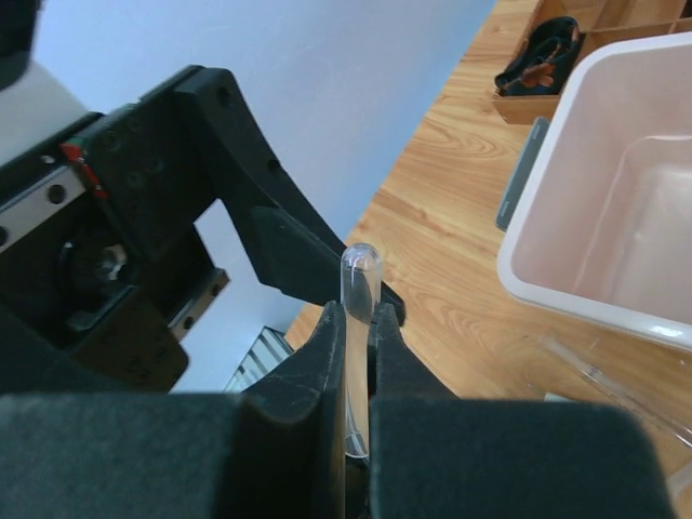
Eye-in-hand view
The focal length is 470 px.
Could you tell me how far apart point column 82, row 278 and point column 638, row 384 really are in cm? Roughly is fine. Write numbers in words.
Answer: Forty centimetres
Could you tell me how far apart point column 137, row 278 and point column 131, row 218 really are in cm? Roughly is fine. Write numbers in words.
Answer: Three centimetres
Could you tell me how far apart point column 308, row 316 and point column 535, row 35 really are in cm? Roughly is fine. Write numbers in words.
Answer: Forty-seven centimetres
